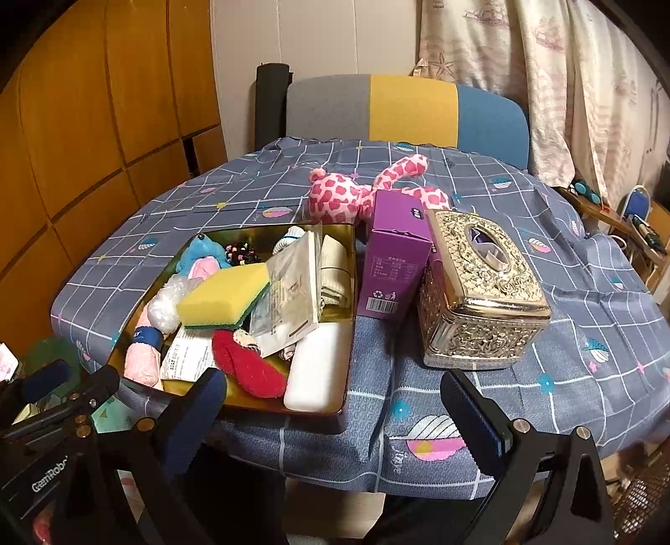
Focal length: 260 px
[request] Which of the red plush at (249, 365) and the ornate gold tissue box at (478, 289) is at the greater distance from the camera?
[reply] The red plush sits farther back.
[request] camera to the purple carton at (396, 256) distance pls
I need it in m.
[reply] Its depth is about 0.240 meters.
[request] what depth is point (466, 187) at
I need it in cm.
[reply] 66.0 centimeters from the camera.
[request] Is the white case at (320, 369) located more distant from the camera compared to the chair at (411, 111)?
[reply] Nope.
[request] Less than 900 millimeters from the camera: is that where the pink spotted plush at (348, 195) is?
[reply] Yep.
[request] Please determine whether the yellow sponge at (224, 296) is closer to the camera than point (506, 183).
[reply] Yep.
